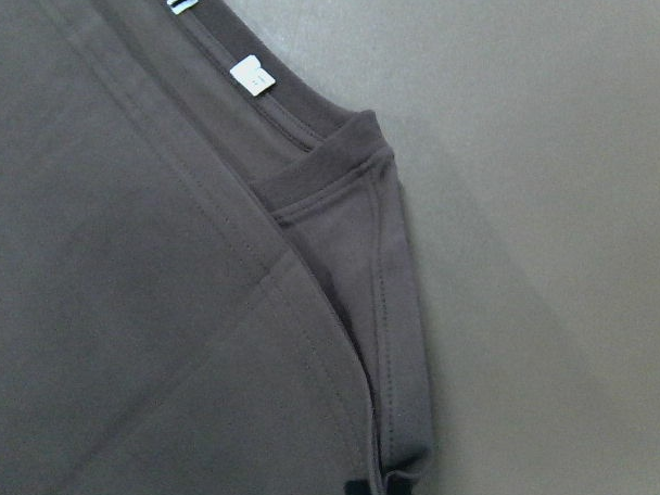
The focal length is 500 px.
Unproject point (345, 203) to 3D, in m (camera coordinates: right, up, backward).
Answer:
(0.007, 0.018, -0.210)

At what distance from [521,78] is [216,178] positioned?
0.14m

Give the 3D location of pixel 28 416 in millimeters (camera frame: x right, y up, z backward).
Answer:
(-128, -72, -215)

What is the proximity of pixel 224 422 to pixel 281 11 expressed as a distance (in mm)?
186

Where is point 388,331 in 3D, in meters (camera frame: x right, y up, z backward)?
(0.022, -0.032, -0.190)

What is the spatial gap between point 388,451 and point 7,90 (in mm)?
240

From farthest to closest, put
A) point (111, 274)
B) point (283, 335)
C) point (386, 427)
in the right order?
point (111, 274) → point (283, 335) → point (386, 427)

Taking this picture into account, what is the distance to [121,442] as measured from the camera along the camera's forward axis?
0.21 m

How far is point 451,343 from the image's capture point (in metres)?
0.20

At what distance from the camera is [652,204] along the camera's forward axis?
0.665ft

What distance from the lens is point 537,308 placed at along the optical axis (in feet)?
0.66

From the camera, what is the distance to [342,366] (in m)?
0.19

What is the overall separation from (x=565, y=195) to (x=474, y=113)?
52 mm

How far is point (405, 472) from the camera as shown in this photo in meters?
0.18

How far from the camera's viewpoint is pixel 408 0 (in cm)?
22.9

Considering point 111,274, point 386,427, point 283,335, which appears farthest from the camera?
point 111,274

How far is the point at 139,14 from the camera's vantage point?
23.9 centimetres

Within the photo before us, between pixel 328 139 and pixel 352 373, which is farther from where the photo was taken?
pixel 328 139

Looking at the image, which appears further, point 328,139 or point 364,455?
point 328,139

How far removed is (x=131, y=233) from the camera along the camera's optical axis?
224 millimetres

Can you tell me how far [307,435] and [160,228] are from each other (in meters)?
0.11

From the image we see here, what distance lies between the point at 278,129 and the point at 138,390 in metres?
0.13

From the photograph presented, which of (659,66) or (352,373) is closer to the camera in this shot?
(352,373)
